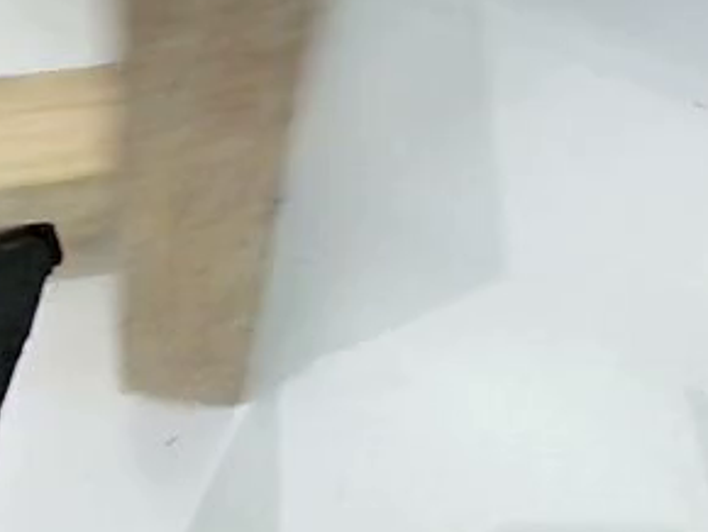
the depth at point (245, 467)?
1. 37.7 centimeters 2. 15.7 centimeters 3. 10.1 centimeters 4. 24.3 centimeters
2
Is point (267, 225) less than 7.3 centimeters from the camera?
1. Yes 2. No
2
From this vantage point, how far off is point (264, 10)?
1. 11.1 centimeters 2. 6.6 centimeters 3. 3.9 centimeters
1
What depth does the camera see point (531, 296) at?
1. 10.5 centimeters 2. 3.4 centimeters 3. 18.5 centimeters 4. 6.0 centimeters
3
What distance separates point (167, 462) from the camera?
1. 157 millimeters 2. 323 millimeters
1
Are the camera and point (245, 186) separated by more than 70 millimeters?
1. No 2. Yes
2
